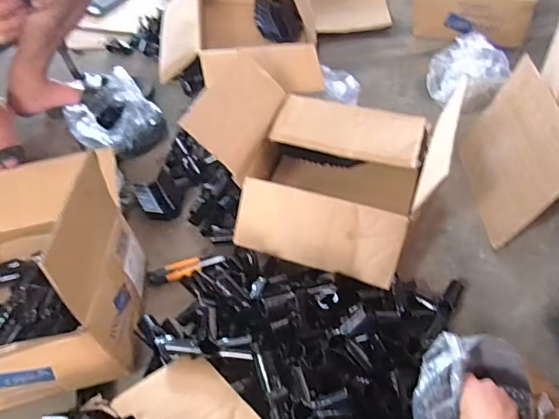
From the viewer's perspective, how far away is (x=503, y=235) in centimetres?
86.8

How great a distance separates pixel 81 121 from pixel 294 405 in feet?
2.897

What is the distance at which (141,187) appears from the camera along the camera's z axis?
1.082m

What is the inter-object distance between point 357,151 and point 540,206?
38.0 cm

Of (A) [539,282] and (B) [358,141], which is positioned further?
(B) [358,141]

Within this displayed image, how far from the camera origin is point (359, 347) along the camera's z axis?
671 mm

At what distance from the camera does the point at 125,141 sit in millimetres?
1152

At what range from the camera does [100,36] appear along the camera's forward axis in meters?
1.531

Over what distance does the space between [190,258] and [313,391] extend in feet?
1.398

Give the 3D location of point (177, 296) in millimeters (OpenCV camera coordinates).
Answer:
(-195, 174, 929)

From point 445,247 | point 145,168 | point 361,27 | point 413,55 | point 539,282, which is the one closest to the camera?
point 539,282

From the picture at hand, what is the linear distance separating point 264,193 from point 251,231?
7.9 centimetres

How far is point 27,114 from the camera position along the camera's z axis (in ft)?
4.222

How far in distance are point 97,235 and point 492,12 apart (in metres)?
1.219

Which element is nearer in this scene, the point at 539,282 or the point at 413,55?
the point at 539,282

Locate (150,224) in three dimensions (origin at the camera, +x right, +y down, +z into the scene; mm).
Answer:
(-275, 37, 1056)

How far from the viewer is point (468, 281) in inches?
32.81

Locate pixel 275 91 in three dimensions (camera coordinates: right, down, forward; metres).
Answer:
(-0.001, -0.250, 1.005)

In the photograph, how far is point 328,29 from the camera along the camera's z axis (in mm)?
1540

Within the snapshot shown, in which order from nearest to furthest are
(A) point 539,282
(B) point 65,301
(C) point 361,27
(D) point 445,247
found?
(B) point 65,301
(A) point 539,282
(D) point 445,247
(C) point 361,27

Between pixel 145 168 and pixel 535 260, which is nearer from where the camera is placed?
pixel 535 260

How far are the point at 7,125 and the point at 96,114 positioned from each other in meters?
0.222

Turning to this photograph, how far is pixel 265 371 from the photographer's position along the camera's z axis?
65.3cm
